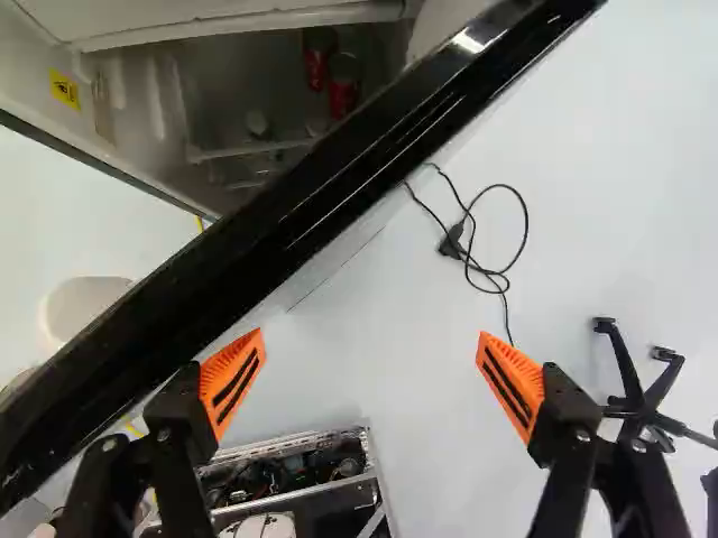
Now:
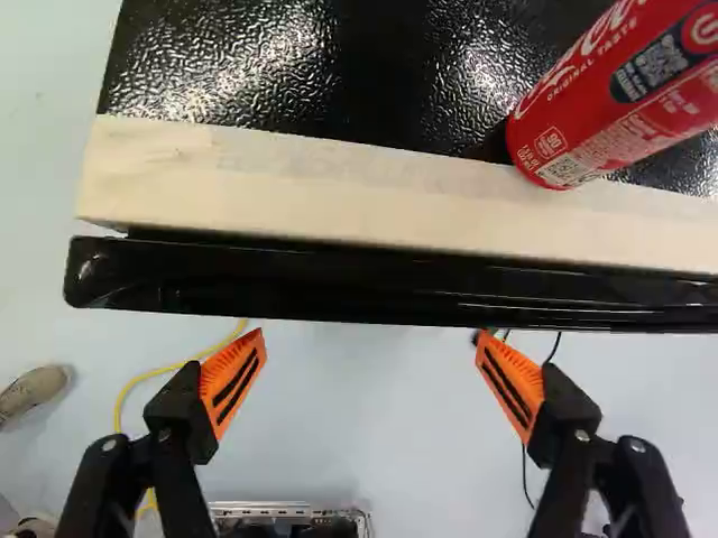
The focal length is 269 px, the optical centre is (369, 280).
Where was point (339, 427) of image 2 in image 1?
[326, 360]
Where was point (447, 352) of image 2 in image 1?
[415, 266]
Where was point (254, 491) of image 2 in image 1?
[260, 434]
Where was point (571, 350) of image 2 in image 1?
[542, 236]
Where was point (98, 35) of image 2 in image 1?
out of view
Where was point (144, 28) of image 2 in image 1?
out of view
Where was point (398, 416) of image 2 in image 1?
[381, 337]
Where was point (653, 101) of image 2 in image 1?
out of view
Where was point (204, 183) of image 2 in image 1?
out of view
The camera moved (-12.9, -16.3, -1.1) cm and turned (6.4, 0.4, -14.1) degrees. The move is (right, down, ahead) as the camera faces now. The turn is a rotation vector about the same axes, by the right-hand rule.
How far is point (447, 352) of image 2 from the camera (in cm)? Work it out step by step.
Match in image 1: (415, 266)
Lens distortion: small
Corrected for the turn = (415, 266) rotated by (-6.4, -0.4, 14.1) degrees = (412, 307)
Disparity in y = 307 − 352 = -45 px
Pixels from centre = 307 − 280 = 27 px
Depth = (focal length × move down − pixels from centre × move ahead) ÷ disparity = (269 × (-16.3) − 27 × (-1.1)) ÷ (-45) = (-4384.7 − (-29.7)) ÷ (-45) = -4355 ÷ (-45) = 96.8 cm
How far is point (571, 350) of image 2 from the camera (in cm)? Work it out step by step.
Match in image 1: (542, 236)
Lens distortion: small
Corrected for the turn = (542, 236) rotated by (-6.4, -0.4, 14.1) degrees = (541, 309)
Disparity in y = 309 − 350 = -41 px
Pixels from centre = 309 − 280 = 29 px
Depth = (focal length × move down − pixels from centre × move ahead) ÷ disparity = (269 × (-16.3) − 29 × (-1.1)) ÷ (-41) = (-4384.7 − (-31.9)) ÷ (-41) = -4352.8 ÷ (-41) = 106.2 cm
